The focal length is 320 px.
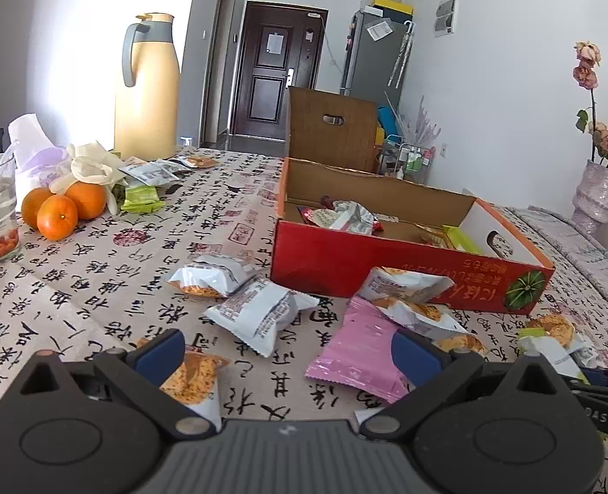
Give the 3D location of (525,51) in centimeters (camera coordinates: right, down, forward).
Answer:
(105.2, -91.7, 104.6)

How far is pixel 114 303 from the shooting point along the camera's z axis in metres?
0.239

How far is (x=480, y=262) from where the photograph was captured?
11.24 inches

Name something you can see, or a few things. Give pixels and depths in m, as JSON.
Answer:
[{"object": "pink packet", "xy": [361, 353], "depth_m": 0.216}, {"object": "brown cardboard box", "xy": [331, 127], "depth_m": 1.231}, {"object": "yellow thermos", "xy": [145, 88], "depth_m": 0.512}, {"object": "orange cracker packet", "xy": [193, 375], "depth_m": 0.168}, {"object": "red box", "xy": [335, 260], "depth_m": 0.283}]

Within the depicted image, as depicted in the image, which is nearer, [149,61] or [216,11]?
[149,61]

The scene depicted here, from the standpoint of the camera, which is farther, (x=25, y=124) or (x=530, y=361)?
(x=25, y=124)

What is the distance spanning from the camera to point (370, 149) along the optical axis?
1.300m

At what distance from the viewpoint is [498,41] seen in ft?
4.086

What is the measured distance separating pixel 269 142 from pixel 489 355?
4.534 m

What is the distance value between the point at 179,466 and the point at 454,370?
0.243 feet

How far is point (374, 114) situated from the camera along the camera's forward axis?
127.3cm

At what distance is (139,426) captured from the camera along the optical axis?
5.2 cm

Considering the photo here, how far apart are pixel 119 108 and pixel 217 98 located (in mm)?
3612

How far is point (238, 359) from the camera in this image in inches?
8.62

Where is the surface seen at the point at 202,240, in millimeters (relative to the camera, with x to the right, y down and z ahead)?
(-115, -8, 356)

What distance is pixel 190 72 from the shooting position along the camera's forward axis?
2.555 metres

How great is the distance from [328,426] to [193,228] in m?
0.350

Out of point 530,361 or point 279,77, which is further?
point 279,77
